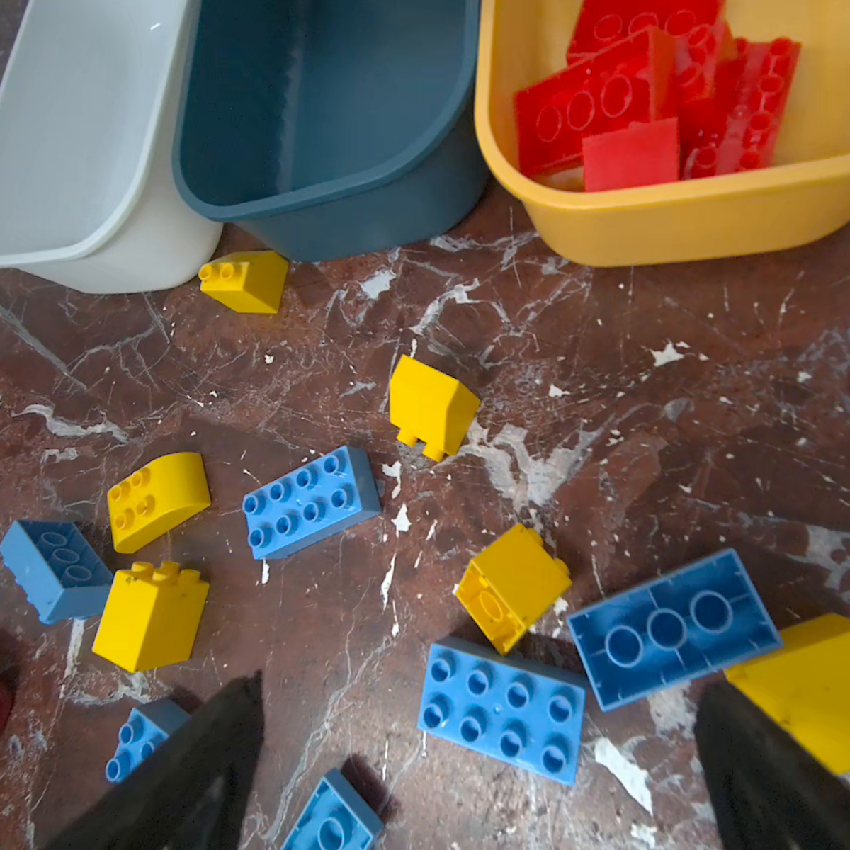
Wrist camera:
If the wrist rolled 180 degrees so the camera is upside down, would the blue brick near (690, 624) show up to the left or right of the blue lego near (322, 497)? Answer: left
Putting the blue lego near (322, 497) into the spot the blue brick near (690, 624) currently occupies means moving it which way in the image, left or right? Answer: right
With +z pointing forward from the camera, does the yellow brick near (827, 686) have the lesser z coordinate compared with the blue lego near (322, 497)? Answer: yes
